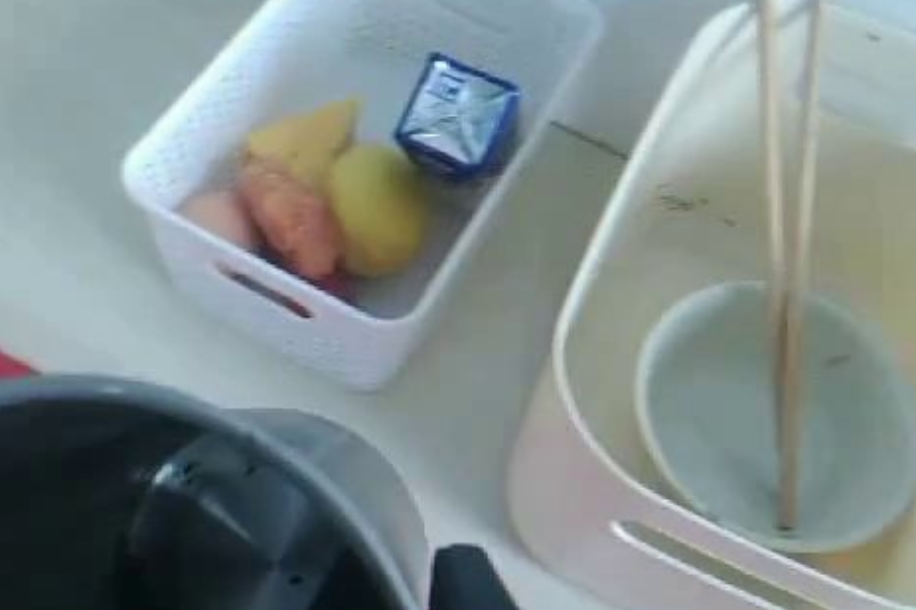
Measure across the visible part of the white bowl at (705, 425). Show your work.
Real size ≈ 12.8 cm
Edge pixels: (673, 308), (883, 530)
Apparent size = √((883 - 673)² + (530 - 308)²) = 306 px
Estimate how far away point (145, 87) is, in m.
0.547
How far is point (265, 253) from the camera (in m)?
0.464
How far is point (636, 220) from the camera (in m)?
0.523
